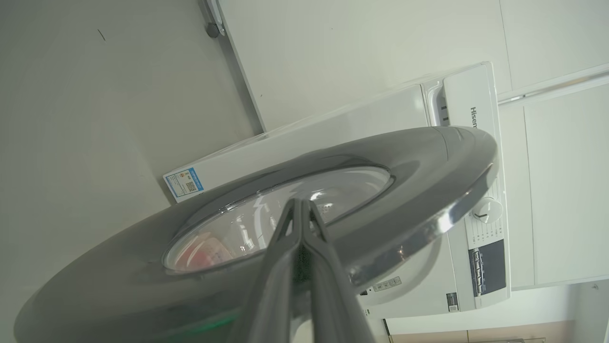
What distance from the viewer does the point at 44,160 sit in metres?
0.46

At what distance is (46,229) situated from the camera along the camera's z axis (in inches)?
16.79

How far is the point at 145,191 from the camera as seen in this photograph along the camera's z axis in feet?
2.07

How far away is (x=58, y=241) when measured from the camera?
0.44m
